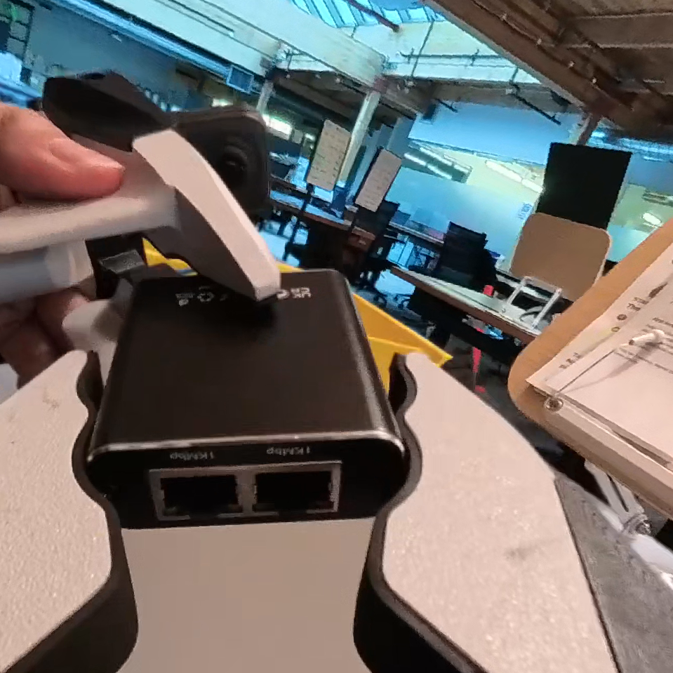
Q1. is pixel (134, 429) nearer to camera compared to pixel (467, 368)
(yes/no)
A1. Yes.

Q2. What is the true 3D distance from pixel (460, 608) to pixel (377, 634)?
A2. About 0.4 in.

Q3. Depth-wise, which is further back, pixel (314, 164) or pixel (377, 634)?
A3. Pixel (314, 164).

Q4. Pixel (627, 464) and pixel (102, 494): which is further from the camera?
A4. Pixel (627, 464).

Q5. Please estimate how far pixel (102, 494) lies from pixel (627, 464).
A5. About 15.7 in.

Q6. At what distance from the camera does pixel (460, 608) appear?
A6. About 2.8 in.

